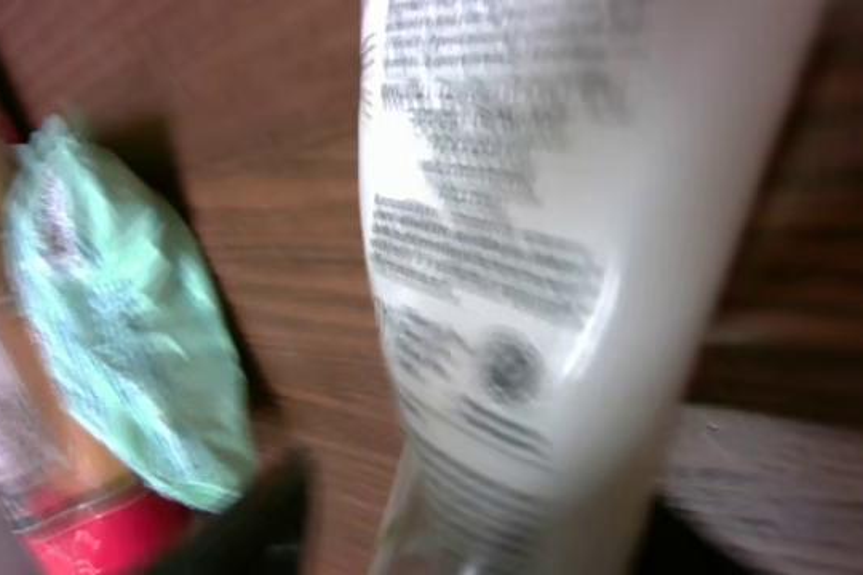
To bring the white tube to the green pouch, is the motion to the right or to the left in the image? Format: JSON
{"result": "left"}
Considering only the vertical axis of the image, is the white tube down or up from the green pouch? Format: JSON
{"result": "up"}
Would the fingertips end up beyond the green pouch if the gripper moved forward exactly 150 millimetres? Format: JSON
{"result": true}
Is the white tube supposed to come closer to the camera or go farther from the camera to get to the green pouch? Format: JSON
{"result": "farther"}
